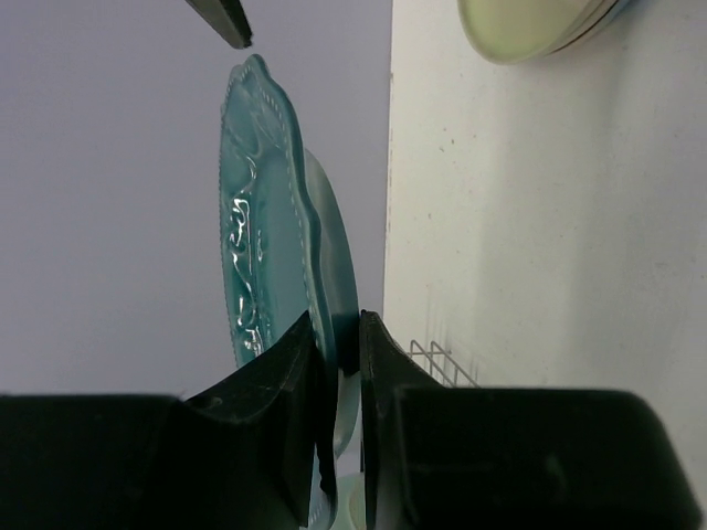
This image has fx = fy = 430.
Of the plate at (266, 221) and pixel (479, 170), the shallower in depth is the plate at (266, 221).
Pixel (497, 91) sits 40.7 cm from the camera.
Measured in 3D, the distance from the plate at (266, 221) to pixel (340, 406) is 11.7 cm.
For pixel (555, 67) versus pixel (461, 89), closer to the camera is pixel (555, 67).
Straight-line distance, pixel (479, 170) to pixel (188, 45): 42.3 cm.
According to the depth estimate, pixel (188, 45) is 57.1 cm from the camera.
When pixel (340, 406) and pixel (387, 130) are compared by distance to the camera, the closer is pixel (340, 406).
